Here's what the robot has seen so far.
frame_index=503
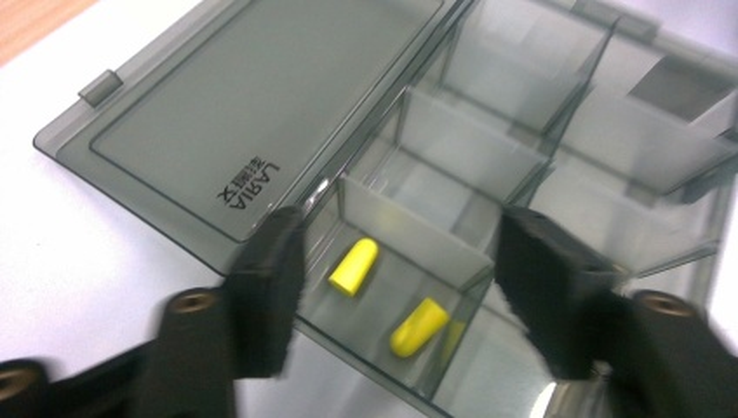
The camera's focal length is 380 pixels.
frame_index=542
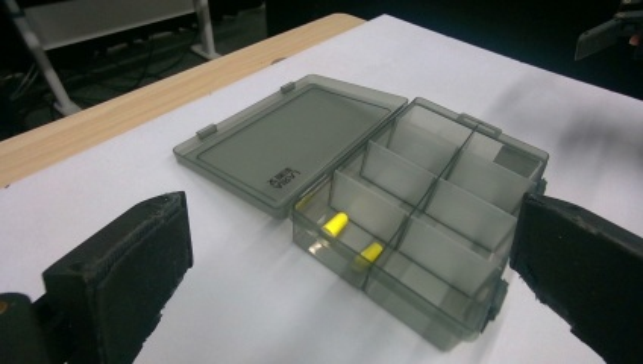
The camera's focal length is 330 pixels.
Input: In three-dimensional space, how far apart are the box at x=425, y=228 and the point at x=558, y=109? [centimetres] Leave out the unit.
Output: 33.6
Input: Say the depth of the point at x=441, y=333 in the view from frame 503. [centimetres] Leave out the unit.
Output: 15.5
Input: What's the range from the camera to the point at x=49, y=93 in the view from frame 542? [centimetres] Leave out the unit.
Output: 149.5
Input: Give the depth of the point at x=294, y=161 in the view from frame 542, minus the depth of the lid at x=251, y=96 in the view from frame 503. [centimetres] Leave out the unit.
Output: 10.4
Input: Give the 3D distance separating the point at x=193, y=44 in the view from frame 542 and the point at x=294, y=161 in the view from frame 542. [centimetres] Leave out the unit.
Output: 198.6
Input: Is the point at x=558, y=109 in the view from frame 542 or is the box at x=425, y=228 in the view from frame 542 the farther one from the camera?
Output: point at x=558, y=109 in the view from frame 542
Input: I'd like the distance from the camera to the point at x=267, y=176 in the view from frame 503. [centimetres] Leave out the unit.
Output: 16.5
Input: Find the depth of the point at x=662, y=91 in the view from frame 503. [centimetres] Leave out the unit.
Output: 19.3
